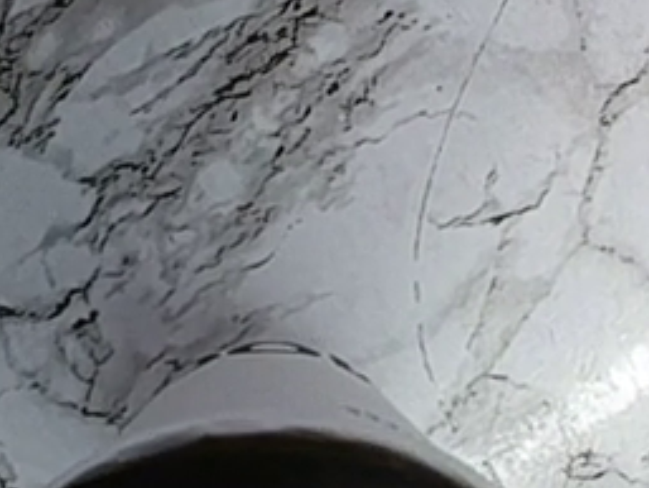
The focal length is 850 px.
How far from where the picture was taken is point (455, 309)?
0.669ft

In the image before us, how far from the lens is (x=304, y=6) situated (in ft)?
0.641

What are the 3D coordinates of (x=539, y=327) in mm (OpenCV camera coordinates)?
(53, 20, 206)

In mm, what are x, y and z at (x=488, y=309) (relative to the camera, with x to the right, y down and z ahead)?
(40, 15, 204)

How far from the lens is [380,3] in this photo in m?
0.197

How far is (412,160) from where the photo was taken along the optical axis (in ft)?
0.657

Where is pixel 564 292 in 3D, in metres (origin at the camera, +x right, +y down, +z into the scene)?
(0.059, 0.011, 0.205)

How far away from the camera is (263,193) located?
0.199m

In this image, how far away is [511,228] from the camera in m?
0.203

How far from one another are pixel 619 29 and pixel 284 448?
6.16 inches

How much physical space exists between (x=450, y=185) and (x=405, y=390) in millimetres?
50

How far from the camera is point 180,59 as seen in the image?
0.195 metres

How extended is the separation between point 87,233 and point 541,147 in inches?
4.34

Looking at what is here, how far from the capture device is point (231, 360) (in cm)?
19.7

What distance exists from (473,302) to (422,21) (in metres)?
0.068

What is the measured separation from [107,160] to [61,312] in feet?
0.125

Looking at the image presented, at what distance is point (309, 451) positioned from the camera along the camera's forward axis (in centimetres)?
8.7

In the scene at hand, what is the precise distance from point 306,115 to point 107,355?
0.243ft
